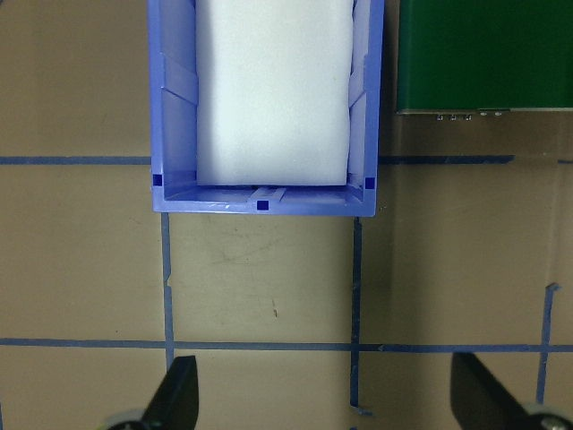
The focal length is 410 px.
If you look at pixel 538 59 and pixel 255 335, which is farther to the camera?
pixel 255 335

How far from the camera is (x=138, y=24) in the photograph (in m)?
0.48

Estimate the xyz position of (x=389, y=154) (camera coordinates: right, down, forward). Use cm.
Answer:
(11.7, -7.2, 49.2)

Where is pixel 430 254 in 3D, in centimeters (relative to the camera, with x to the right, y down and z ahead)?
(17.1, 4.8, 50.6)

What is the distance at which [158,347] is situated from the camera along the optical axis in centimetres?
53.7

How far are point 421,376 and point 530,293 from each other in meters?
0.17

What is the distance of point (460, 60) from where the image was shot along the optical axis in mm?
412

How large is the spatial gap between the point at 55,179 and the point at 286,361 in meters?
0.37

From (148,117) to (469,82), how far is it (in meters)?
0.36

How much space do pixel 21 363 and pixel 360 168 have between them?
1.689ft

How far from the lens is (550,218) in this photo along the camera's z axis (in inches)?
19.44

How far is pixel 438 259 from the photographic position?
1.662ft

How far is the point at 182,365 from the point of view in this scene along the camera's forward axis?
0.429 feet

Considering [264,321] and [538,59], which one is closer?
[538,59]

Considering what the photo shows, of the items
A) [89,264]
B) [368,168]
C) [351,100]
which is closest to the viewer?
[368,168]

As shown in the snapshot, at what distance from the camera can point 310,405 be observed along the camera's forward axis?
54.0 cm

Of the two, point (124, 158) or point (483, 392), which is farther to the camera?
point (124, 158)

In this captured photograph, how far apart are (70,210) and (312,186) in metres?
0.31

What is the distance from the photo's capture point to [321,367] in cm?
53.2

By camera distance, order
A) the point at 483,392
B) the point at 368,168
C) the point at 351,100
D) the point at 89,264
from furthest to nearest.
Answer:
the point at 89,264 → the point at 351,100 → the point at 368,168 → the point at 483,392

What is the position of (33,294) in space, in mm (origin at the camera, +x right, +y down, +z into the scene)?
(-332, 102, 535)

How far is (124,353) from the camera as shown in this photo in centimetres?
54.1

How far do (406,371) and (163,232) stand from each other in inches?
13.92
